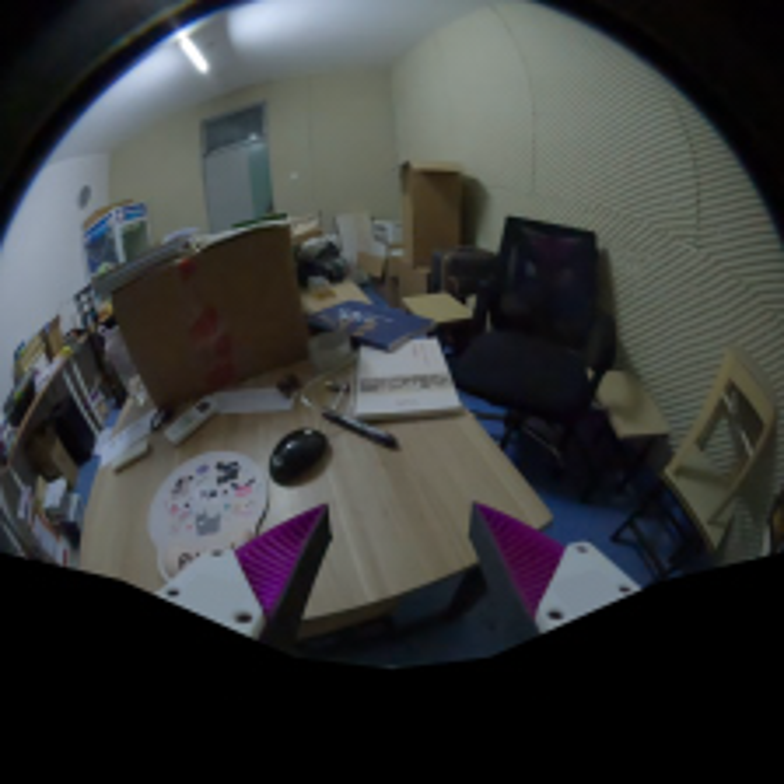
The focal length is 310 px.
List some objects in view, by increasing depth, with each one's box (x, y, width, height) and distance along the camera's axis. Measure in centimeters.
round white mouse pad: [147, 452, 123, 129]; 38.2 cm
black computer mouse: [270, 427, 59, 56]; 42.3 cm
black pen: [322, 410, 77, 38]; 46.2 cm
white remote control: [164, 396, 53, 48]; 54.3 cm
cardboard box: [112, 224, 196, 182]; 55.0 cm
white book: [354, 340, 108, 80]; 56.3 cm
blue book: [308, 301, 126, 49]; 73.4 cm
black office chair: [452, 217, 164, 255]; 117.9 cm
cardboard box: [399, 161, 63, 109]; 184.2 cm
cardboard box: [382, 252, 48, 56]; 255.7 cm
cardboard box: [357, 252, 31, 28]; 300.5 cm

